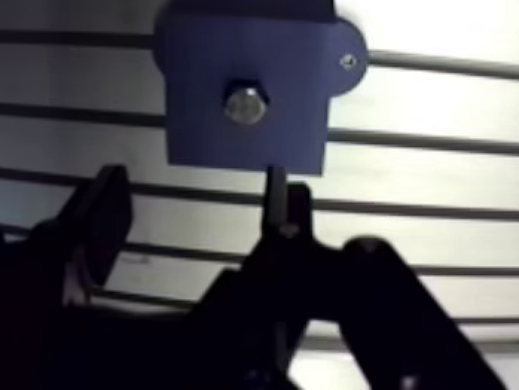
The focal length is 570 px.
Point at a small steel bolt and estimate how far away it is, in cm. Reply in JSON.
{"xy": [246, 106], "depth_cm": 24.7}
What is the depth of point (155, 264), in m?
0.389
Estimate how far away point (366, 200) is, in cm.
35.7
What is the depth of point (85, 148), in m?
0.347
